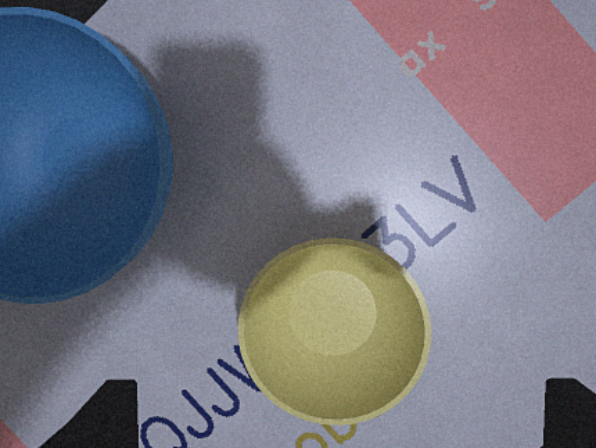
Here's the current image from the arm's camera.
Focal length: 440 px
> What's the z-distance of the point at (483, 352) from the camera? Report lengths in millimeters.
243 millimeters.
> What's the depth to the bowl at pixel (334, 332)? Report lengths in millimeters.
243 millimeters.
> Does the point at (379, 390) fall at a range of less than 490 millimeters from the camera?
Yep.
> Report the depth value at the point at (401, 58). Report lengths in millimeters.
225 millimeters.
